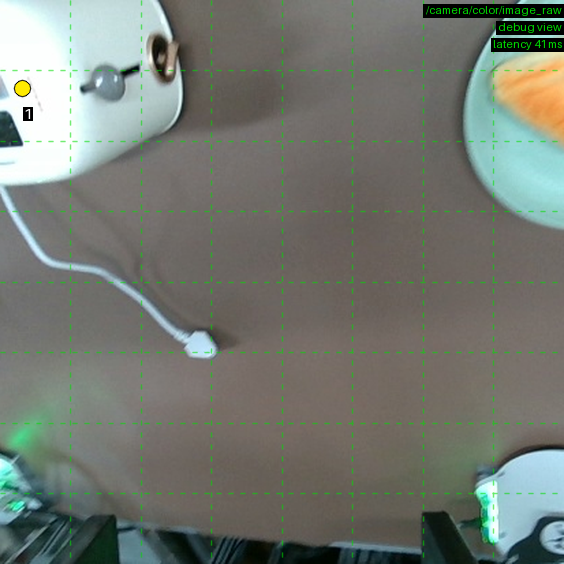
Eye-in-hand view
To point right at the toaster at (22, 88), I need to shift 18.5cm to the left and 19.0cm up.
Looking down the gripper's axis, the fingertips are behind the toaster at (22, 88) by 22.3cm.
